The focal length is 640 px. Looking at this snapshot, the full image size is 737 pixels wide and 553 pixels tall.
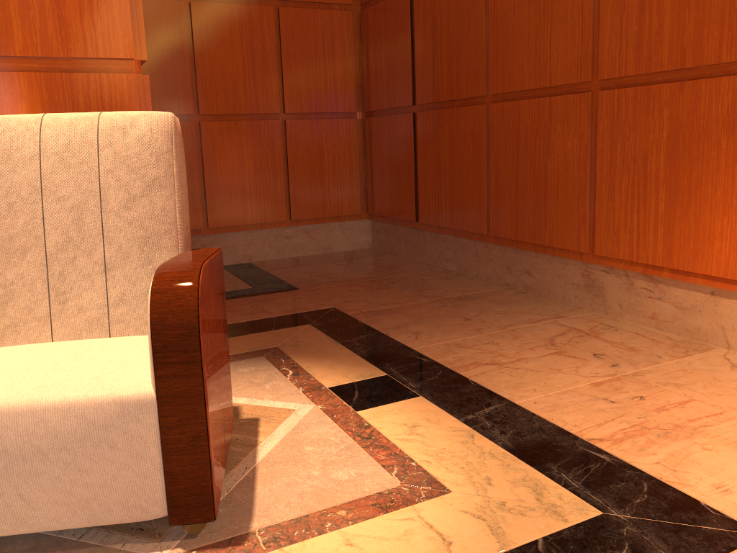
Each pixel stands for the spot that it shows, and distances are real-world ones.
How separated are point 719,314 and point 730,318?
0.05 meters

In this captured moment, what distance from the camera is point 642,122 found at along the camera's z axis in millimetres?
2691

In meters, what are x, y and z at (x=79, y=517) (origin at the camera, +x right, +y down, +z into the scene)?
(-0.62, 0.57, 1.37)

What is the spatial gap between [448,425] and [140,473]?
0.93 meters

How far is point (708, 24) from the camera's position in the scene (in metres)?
2.38

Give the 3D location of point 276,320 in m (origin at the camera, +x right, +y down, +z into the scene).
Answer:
(-0.46, 0.35, 3.17)

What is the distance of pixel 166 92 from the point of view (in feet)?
14.2

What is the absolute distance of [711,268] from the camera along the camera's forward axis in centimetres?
248

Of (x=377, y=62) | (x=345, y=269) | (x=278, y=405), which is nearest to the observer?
(x=278, y=405)

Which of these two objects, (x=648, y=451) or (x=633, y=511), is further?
(x=648, y=451)

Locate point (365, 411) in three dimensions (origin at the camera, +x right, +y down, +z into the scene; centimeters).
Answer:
(-1, 52, 206)

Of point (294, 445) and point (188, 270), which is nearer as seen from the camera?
point (188, 270)

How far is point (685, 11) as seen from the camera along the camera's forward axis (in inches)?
96.8

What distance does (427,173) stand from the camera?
4267 mm

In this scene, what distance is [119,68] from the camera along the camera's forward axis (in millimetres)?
2210

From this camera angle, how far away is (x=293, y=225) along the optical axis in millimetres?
4896

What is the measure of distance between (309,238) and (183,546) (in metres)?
3.67

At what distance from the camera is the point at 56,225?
1.67 metres

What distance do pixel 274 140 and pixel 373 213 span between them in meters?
0.96

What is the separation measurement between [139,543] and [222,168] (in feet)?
11.3

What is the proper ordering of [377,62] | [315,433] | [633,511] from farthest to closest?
1. [377,62]
2. [315,433]
3. [633,511]

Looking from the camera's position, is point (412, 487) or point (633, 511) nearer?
point (633, 511)

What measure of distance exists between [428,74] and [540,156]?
118cm
